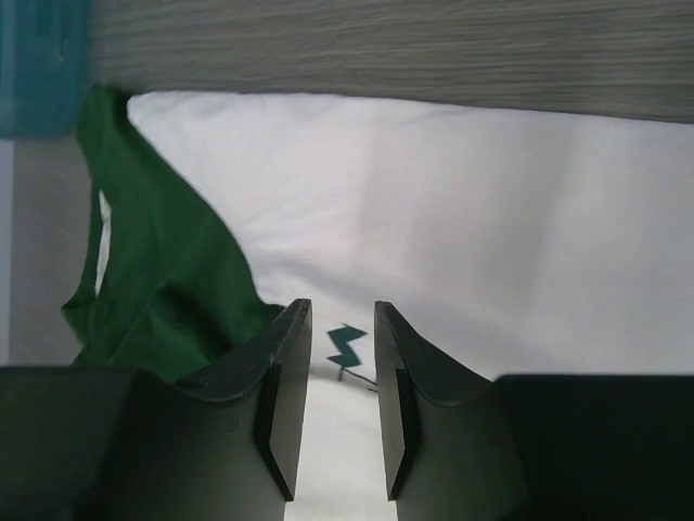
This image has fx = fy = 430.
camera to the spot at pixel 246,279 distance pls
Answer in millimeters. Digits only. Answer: 268
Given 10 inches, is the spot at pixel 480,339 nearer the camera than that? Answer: Yes.
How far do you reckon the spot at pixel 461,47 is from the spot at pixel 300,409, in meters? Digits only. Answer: 0.171
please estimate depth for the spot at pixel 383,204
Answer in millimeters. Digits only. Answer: 219
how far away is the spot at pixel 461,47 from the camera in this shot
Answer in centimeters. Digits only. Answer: 19.3
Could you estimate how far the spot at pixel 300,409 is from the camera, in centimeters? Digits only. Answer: 11.7
